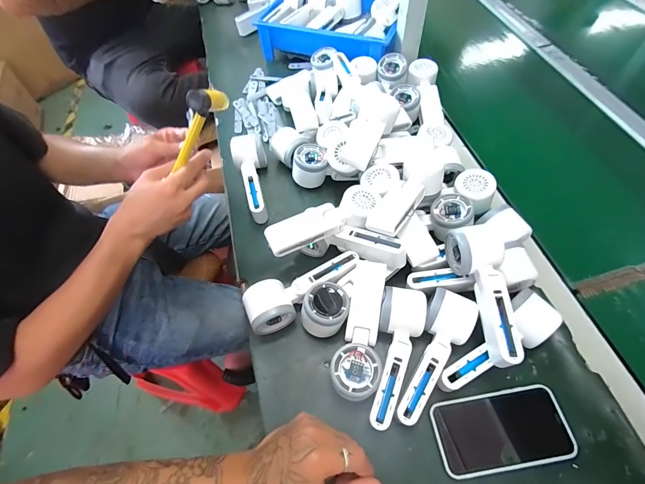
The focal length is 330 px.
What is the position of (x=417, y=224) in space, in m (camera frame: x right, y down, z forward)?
(0.133, -0.024, 0.460)

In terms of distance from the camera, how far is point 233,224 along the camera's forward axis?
0.544 metres

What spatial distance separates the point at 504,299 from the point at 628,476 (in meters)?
0.221

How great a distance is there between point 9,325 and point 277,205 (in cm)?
38.4

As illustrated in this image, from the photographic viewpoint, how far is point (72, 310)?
0.424 metres

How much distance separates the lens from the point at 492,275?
1.261 feet

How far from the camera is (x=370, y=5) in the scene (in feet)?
2.527

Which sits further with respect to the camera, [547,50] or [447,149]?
[547,50]

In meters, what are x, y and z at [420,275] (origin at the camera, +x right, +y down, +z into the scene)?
(0.133, 0.045, 0.448)

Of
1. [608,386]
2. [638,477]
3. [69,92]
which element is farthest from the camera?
[69,92]

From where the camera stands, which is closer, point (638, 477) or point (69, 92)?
point (638, 477)

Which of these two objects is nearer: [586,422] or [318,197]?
[586,422]

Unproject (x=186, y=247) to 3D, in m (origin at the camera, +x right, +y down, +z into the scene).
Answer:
(-0.324, 0.014, 0.786)

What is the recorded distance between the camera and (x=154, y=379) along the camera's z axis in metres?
1.136

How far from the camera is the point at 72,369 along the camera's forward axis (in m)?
0.615

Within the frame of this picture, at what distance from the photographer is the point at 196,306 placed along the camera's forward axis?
658mm

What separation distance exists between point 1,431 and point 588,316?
64.55 inches

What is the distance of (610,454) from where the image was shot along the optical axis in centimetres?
36.5

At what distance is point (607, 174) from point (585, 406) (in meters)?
0.625

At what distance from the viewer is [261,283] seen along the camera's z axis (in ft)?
1.436

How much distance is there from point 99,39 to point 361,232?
117.0 cm

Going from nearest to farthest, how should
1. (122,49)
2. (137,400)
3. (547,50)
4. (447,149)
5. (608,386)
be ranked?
(608,386) < (447,149) < (547,50) < (122,49) < (137,400)

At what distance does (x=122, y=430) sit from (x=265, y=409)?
3.479 feet
